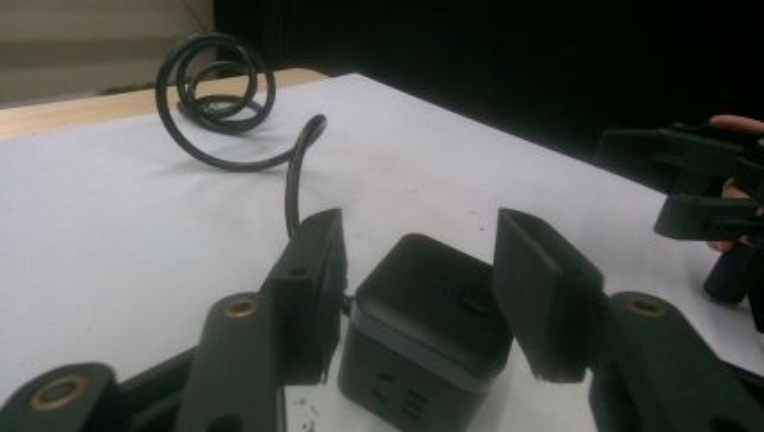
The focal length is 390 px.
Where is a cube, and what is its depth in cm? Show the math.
Location: (424, 315)
Endpoints: (356, 293), (494, 378)
Size in pixels = √((494 − 356)² + (378 − 293)²) = 162 px
Real size ≈ 5.6 cm
Distance from the camera = focal length × real size / size in pixels = 390 × 5.6 / 162 = 13.5 cm
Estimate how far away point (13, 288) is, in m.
0.18
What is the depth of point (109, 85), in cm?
132.3
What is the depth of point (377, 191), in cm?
32.0
